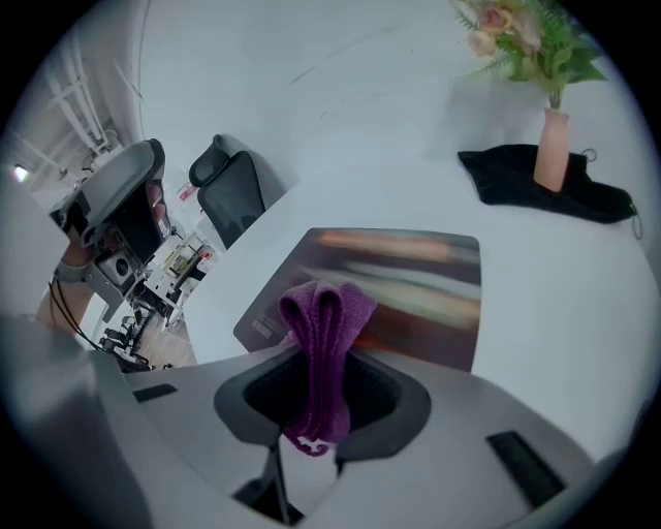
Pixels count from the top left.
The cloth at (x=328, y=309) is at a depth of 10 centimeters.
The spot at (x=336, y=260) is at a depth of 19 centimeters.
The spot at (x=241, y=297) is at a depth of 23 centimeters.
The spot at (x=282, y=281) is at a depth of 21 centimeters.
